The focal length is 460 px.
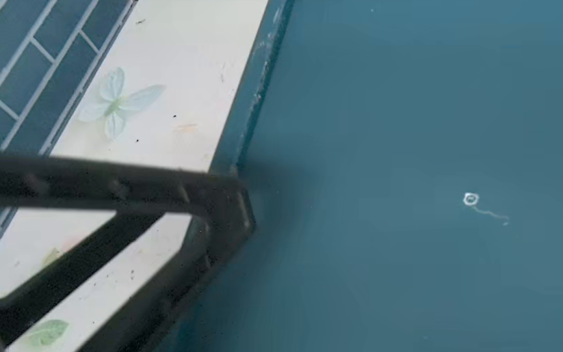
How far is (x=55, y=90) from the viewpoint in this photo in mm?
712

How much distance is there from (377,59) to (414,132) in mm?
37

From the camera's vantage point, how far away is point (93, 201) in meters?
0.112

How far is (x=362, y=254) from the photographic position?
131 mm

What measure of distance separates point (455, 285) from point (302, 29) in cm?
12.0

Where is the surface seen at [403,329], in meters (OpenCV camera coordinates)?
(0.032, 0.037, 0.113)

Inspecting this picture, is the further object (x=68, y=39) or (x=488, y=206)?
(x=68, y=39)

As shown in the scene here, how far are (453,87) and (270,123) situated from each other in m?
0.065

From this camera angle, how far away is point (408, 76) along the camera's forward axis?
16.2cm

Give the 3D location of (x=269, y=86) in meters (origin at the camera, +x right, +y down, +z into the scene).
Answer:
(-0.002, -0.030, 0.186)

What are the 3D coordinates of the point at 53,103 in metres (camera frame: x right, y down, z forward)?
(-0.289, -0.079, 0.709)

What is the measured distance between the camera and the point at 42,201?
107 millimetres

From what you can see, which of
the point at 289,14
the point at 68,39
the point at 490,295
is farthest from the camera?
the point at 68,39

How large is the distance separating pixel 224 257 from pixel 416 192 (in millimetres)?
58

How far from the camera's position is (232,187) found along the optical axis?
126mm

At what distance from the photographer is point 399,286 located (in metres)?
0.121

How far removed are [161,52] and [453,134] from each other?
1.931 ft

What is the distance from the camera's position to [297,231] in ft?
0.474

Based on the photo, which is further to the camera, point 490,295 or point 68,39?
point 68,39

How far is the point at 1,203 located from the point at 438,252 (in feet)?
0.327

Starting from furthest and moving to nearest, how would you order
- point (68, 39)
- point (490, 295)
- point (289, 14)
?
point (68, 39) > point (289, 14) > point (490, 295)

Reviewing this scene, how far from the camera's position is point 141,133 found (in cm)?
60.5
